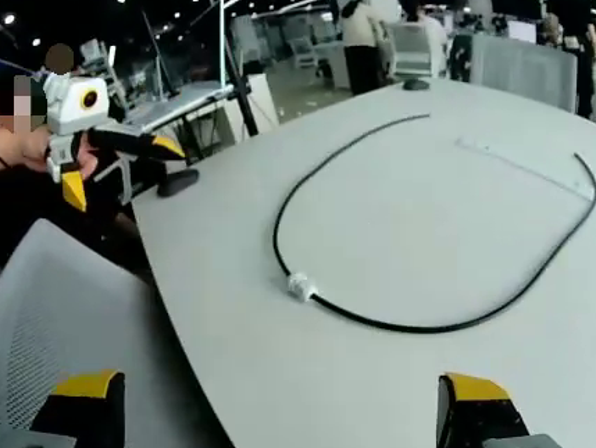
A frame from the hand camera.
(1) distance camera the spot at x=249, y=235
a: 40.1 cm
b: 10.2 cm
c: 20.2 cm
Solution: a
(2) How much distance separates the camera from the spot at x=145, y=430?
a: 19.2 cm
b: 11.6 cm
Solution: a
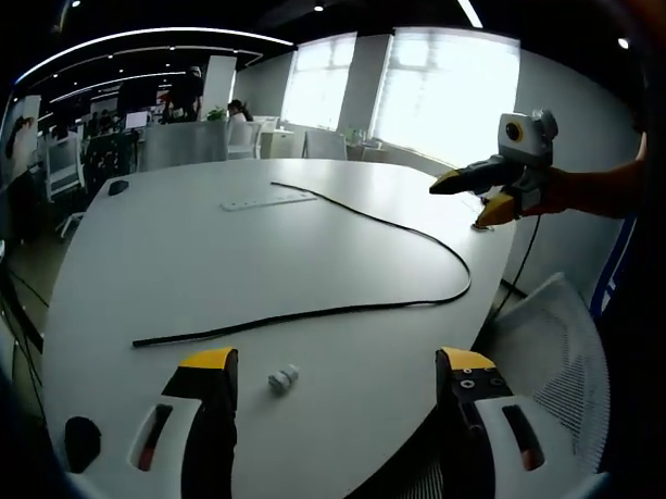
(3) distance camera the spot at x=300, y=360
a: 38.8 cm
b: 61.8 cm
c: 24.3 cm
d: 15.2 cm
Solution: c
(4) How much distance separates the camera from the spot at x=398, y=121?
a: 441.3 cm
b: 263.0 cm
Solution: b
